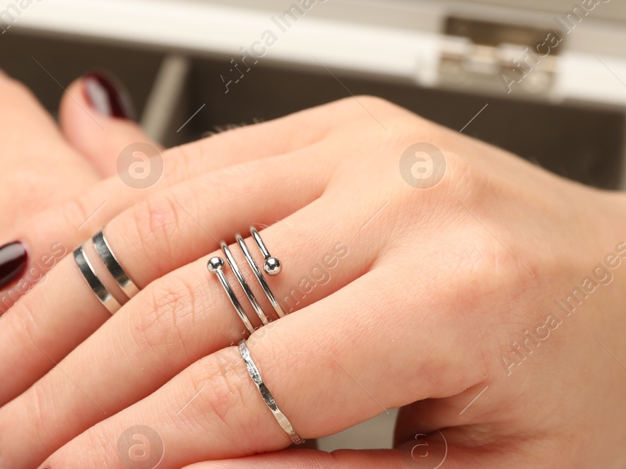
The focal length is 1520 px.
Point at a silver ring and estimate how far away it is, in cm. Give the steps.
Position in the image: (268, 394)
Edge pixels: (239, 342), (297, 444)
Size in the image = sqrt((297 - 239)^2 + (444 - 342)^2) = 117 px
Actual size: about 1.9 cm
Distance = focal length * actual size / size in the image = 1520 * 1.9 / 117 = 24.7 cm
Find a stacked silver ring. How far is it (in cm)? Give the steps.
Position in the image: (244, 285)
Edge pixels: (234, 236), (264, 325)
Size in the image = sqrt((264 - 234)^2 + (325 - 236)^2) = 94 px
Actual size: about 1.6 cm
Distance = focal length * actual size / size in the image = 1520 * 1.6 / 94 = 25.9 cm
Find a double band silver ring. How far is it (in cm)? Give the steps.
Position in the image: (109, 268)
Edge pixels: (90, 241), (121, 309)
Size in the image = sqrt((121 - 90)^2 + (309 - 241)^2) = 75 px
Actual size: about 1.3 cm
Distance = focal length * actual size / size in the image = 1520 * 1.3 / 75 = 26.3 cm
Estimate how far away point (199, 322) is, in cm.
25.0
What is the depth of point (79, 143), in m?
0.328
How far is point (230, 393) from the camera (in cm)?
24.3
